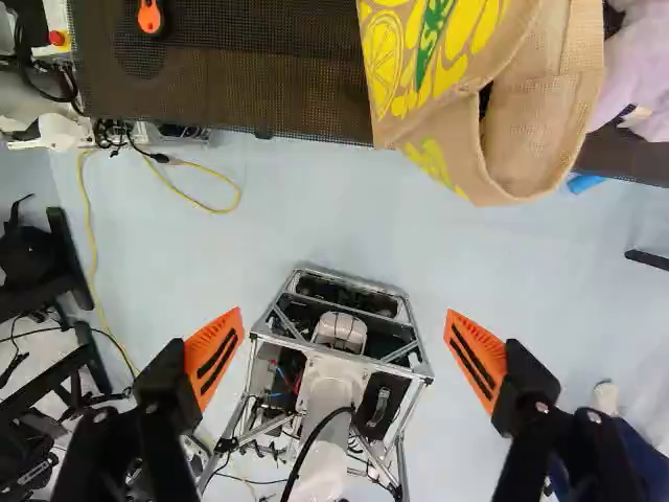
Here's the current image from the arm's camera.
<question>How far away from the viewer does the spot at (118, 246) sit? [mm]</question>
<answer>approximately 1291 mm</answer>
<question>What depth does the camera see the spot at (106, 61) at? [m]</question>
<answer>approximately 0.415 m</answer>
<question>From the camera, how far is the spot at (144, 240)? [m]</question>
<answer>approximately 1.264 m</answer>
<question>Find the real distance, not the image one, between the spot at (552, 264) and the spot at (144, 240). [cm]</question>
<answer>approximately 196.8 cm</answer>
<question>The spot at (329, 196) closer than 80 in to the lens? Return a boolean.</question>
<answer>true</answer>
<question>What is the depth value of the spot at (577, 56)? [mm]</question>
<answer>approximately 160 mm</answer>
